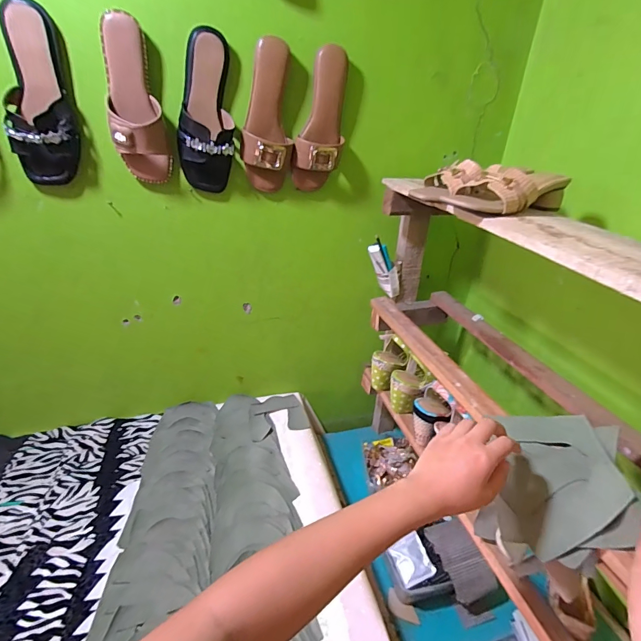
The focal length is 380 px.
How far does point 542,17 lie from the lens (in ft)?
2.57

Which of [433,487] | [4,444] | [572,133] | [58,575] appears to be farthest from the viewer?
[4,444]

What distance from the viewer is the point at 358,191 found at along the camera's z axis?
855mm

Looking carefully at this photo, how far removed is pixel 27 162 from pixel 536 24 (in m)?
1.03

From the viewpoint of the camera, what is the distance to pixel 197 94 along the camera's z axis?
67.0cm

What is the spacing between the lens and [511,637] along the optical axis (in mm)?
679

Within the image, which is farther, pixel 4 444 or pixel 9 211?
pixel 4 444

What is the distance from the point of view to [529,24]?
0.79 m

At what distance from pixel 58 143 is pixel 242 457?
0.69 m

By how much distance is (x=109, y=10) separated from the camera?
60.4 centimetres

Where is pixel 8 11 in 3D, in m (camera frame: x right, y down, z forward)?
(-0.460, -0.456, 0.584)

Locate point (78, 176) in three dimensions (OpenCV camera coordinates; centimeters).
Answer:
(-43.6, -26.0, 71.1)

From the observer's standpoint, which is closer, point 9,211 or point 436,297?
point 9,211

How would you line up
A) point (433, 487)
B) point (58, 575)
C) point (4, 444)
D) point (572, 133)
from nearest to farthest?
point (433, 487) < point (58, 575) < point (572, 133) < point (4, 444)

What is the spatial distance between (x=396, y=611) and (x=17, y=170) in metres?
1.06

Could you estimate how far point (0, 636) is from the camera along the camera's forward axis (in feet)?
1.87

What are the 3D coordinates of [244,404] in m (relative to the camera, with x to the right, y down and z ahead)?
(-0.196, 0.221, 1.010)

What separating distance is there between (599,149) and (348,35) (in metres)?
0.52

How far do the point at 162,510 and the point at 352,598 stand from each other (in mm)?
379

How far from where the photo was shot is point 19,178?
72.9cm

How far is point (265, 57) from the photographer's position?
666 millimetres

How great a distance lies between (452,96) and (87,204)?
775mm

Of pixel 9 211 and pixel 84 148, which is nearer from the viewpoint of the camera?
pixel 84 148
